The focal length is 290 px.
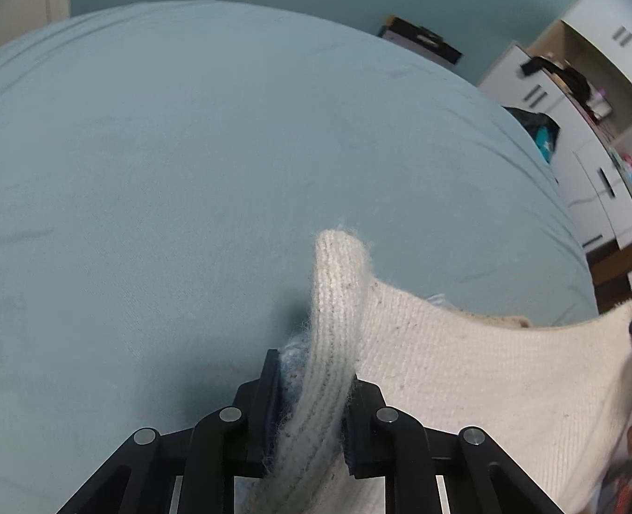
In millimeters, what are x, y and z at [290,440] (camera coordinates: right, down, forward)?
(-8, 62, 82)

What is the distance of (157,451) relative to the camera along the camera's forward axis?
0.187ft

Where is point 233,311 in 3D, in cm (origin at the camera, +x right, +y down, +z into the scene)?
(-5.1, 3.3, 17.0)

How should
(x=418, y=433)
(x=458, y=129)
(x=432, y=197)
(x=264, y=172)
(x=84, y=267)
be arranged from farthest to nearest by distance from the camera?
(x=458, y=129), (x=432, y=197), (x=264, y=172), (x=84, y=267), (x=418, y=433)

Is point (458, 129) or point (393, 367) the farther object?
point (458, 129)

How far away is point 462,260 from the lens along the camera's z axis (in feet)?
0.874

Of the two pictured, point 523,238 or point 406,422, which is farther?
point 523,238

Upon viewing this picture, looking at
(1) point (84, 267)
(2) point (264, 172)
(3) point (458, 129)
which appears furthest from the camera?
(3) point (458, 129)

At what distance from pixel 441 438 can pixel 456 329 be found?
0.519ft

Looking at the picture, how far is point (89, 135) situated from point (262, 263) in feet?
0.685

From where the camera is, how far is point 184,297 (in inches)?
6.45

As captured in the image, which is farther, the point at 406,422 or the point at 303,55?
the point at 303,55

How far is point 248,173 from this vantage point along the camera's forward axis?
21.6 centimetres

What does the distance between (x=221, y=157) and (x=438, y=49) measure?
1.596 meters

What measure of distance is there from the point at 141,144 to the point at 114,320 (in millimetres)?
148

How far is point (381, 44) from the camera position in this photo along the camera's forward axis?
47.4 cm

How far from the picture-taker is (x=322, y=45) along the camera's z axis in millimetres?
378

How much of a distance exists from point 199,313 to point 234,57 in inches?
12.59

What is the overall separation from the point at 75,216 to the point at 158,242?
0.077 meters

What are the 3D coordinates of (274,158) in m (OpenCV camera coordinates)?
(-0.034, -0.083, 0.231)

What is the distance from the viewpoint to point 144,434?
0.060m

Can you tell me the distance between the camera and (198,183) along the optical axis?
200 millimetres

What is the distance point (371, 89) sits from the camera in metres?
0.357
